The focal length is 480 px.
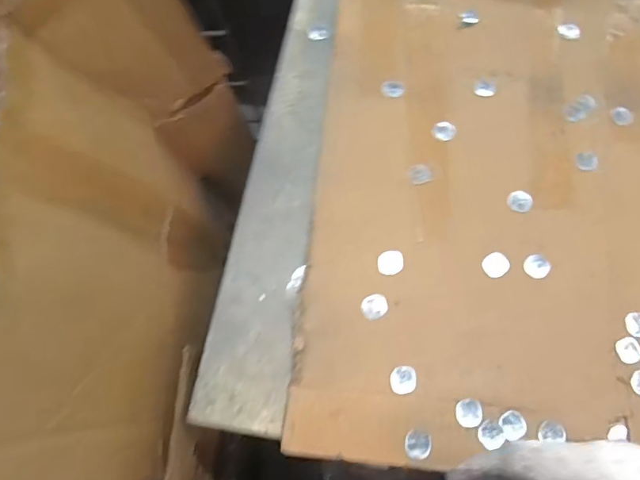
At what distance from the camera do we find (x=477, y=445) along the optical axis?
1.343 feet

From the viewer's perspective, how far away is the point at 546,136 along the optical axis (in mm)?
501

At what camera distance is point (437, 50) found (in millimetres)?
560

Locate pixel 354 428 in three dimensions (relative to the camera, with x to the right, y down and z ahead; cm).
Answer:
(3.2, 16.8, 42.9)

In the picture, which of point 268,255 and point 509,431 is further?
point 268,255

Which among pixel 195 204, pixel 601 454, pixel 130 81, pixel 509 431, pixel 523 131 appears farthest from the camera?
pixel 195 204

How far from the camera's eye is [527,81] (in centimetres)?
52.1

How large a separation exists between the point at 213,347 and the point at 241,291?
0.194 feet

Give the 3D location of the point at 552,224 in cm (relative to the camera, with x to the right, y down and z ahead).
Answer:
(23.6, -1.6, 46.3)

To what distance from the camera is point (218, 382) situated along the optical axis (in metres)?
0.458

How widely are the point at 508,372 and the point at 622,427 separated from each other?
0.102m

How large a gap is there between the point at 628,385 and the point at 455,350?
6.11 inches

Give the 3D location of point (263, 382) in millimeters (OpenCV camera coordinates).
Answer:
(-52, 132, 455)

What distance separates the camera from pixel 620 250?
1.468 ft

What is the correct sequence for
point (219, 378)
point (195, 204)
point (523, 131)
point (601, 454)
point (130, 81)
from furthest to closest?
point (195, 204)
point (130, 81)
point (523, 131)
point (219, 378)
point (601, 454)

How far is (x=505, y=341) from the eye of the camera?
1.453 ft

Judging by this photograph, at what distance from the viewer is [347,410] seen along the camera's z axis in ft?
1.433

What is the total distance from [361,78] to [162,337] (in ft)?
1.264

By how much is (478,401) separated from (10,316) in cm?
39.7

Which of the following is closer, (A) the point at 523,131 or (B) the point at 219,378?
(B) the point at 219,378

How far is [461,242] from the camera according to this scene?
47.3cm

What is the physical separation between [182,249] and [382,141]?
1.017 ft

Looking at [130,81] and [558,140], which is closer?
[558,140]
